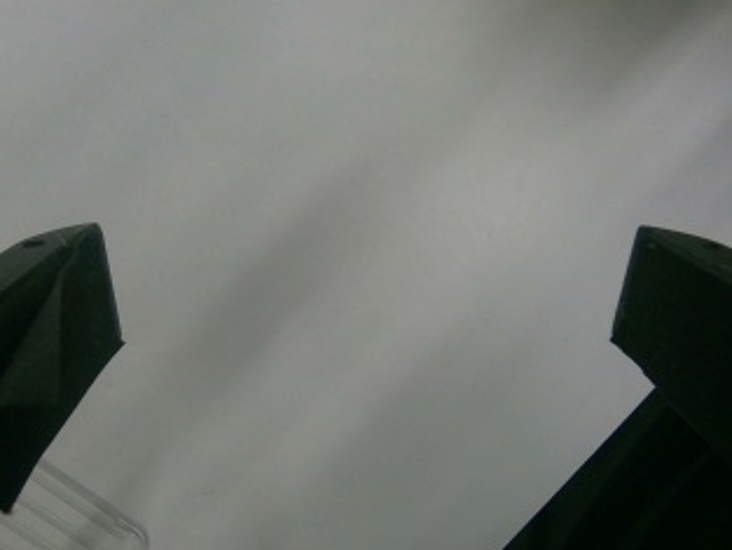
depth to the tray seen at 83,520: 7.4 inches.
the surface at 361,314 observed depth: 7.7 inches.
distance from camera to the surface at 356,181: 7.4 inches.
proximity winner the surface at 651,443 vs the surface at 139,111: The surface at 139,111.
